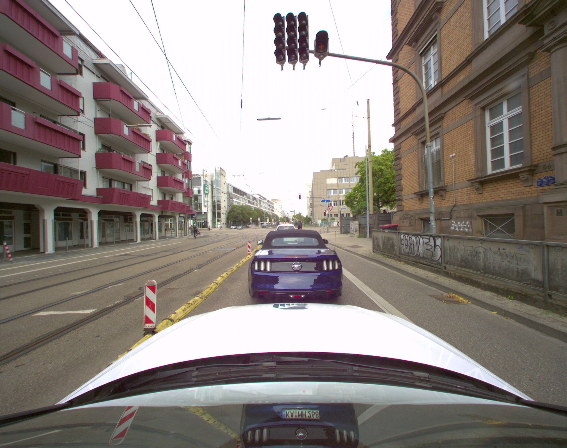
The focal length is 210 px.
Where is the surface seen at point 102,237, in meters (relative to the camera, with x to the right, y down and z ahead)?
(-19.08, 1.54, 21.84)

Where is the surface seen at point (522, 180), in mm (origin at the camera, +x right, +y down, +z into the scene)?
(6617, -1180, 5974)

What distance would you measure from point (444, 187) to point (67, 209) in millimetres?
23515

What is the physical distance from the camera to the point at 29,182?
11.2m

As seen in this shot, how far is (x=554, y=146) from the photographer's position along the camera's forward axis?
4.95 m

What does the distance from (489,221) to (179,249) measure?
52.1 feet

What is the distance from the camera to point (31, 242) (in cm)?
1648

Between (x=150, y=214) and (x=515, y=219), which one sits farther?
(x=150, y=214)

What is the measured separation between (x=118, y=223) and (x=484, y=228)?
3104 centimetres

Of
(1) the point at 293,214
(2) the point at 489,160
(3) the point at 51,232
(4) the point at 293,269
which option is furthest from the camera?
(1) the point at 293,214

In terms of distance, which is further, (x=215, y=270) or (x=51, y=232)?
(x=51, y=232)

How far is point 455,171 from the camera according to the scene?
8.28 m

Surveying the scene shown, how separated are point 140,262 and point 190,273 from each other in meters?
4.15

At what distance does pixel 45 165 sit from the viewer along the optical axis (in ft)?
50.2

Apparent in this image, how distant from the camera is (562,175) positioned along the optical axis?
4881 millimetres

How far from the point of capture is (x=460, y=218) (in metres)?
7.89

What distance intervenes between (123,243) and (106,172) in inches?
270

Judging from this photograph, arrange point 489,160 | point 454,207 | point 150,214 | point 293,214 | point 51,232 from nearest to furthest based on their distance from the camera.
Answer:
point 489,160 < point 454,207 < point 51,232 < point 150,214 < point 293,214

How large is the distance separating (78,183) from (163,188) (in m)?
12.3

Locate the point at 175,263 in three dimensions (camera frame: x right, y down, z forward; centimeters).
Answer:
(-463, 165, 876)

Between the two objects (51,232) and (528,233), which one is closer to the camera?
(528,233)

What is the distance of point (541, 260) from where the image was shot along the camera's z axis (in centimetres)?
337

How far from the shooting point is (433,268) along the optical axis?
18.9ft
